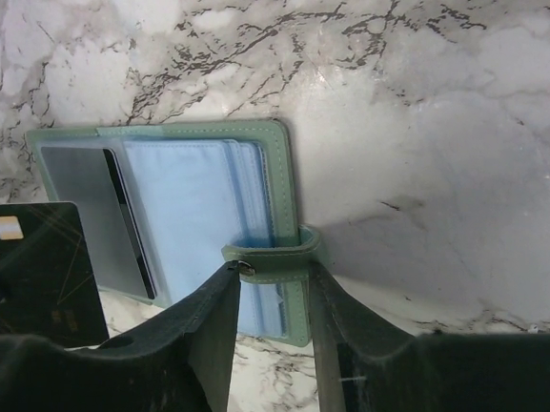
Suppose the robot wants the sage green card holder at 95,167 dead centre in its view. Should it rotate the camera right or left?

left

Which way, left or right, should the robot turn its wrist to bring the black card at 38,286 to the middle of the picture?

left

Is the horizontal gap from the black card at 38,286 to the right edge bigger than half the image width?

yes

